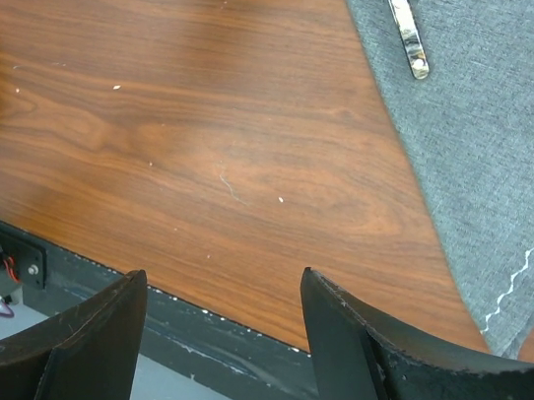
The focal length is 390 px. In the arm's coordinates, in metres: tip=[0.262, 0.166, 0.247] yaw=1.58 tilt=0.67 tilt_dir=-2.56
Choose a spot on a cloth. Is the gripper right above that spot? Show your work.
Cloth: pixel (462, 120)
Spot straight below the gripper: (328, 173)
Error right in the picture ~ 0.100 m
Error up in the picture ~ 0.049 m
Picture right, in the arm's axes = (cos(yaw), sin(yaw)) = (cos(1.58), sin(1.58)) = (-0.009, 1.000)
Picture up, in the arm's axes = (-sin(yaw), cos(yaw)) = (-1.000, -0.009)
Move = error right * picture right + error up * picture up = 0.100 * (-0.009, 1.000) + 0.049 * (-1.000, -0.009) = (-0.050, 0.100) m
New position = tip + move = (0.262, 0.166) + (-0.050, 0.100) = (0.212, 0.266) m
Length of the move = sqrt((-0.050)**2 + 0.100**2) = 0.112 m
Lined up (within 0.02 m)? 0.112 >= 0.02, so no
